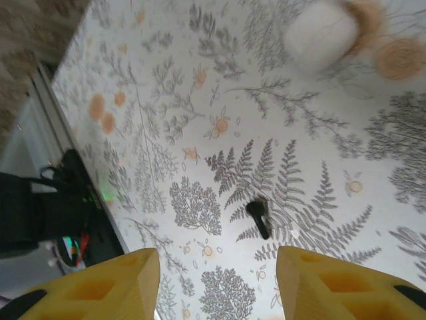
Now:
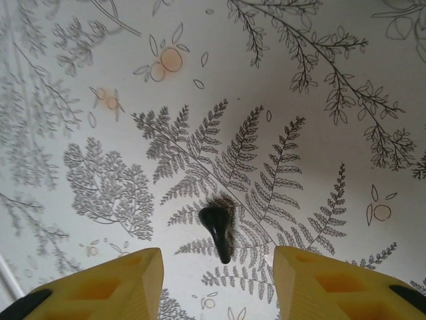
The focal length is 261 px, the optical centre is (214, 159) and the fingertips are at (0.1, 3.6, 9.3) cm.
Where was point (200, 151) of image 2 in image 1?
[242, 171]
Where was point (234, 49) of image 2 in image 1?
[252, 112]
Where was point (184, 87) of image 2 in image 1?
[229, 138]
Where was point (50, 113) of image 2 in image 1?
[162, 168]
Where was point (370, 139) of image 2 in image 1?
[335, 143]
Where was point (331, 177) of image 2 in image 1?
[318, 171]
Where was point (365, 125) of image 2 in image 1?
[330, 136]
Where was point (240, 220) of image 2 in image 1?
[271, 209]
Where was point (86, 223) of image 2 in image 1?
[183, 231]
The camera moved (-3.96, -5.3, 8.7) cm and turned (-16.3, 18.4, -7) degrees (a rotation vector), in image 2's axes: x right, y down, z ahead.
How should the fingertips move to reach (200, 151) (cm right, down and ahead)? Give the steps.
In image 1: (242, 171)
Lens distortion: small
Corrected for the turn = (242, 171) rotated by (16.3, -18.4, 7) degrees = (159, 93)
Disparity in y = 93 − 151 = -58 px
Pixels from centre = 93 − 159 = -66 px
Depth = (focal length × move down − pixels from centre × move ahead) ÷ disparity = (261 × (-5.3) − (-66) × 8.7) ÷ (-58) = (-1383.3 − (-574.2)) ÷ (-58) = -809.1 ÷ (-58) = 14.0 cm
Right of the camera = (x − centre x) × depth ÷ focal length = (200 − 214) × 14.0 ÷ 261 = -0.8 cm
Down from the camera = (y − centre y) × depth ÷ focal length = (151 − 159) × 14.0 ÷ 261 = -0.4 cm
Offset = (right, down, depth) − fingertips = (-0.8, -0.4, 14.0) − (0.1, 3.6, 9.3) = (-0.9, -4.0, 4.7) cm
Between the fingers? no
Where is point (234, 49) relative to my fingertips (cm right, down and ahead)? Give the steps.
In image 1: (252, 112)
Lens distortion: small
Corrected for the turn = (252, 112) rotated by (16.3, -18.4, 7) degrees = (178, 29)
Disparity in x = 178 − 234 = -56 px
Pixels from centre = 178 − 214 = -36 px
Depth = (focal length × move right − pixels from centre × move ahead) ÷ disparity = (261 × (-3.96) − (-36) × 8.7) ÷ (-56) = (-1033.56 − (-313.2)) ÷ (-56) = -720.36 ÷ (-56) = 12.9 cm
Right of the camera = (x − centre x) × depth ÷ focal length = (234 − 214) × 12.9 ÷ 261 = 1.0 cm
Down from the camera = (y − centre y) × depth ÷ focal length = (49 − 159) × 12.9 ÷ 261 = -5.4 cm
Offset = (right, down, depth) − fingertips = (1.0, -5.4, 12.9) − (0.1, 3.6, 9.3) = (0.9, -9.0, 3.6) cm
Between the fingers? no
